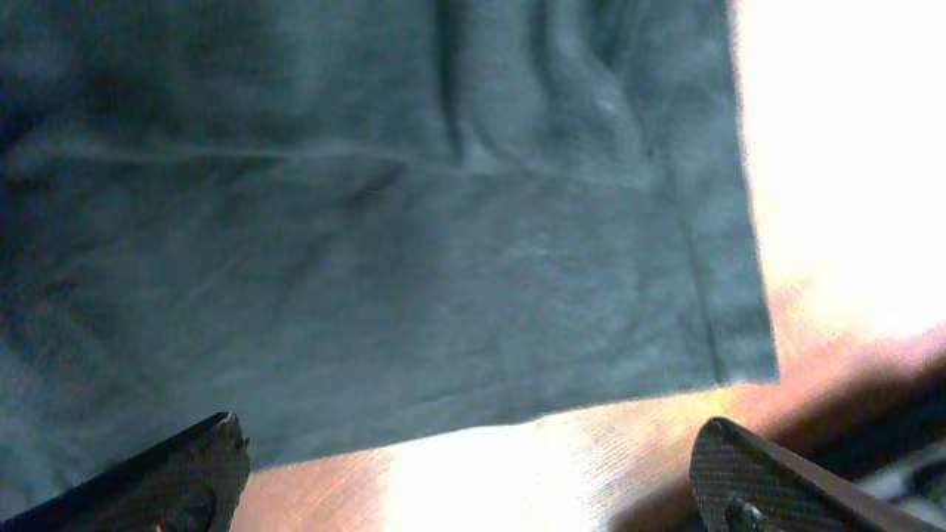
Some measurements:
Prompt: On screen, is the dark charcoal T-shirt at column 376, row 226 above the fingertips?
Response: Yes.

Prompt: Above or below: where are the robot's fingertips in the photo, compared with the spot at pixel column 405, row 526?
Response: Above.

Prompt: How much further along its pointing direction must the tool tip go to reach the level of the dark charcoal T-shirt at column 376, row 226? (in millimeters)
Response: About 129mm.

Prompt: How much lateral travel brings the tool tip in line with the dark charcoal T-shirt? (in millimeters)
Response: Left 42mm.

